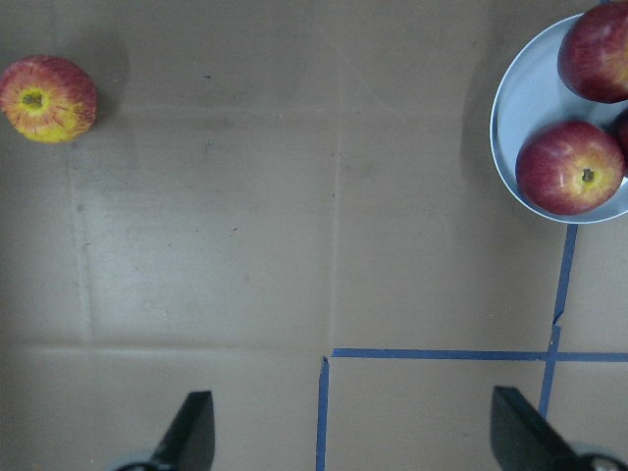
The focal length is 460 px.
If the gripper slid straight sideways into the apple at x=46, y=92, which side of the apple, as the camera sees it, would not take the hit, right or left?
left
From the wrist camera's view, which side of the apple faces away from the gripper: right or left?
left
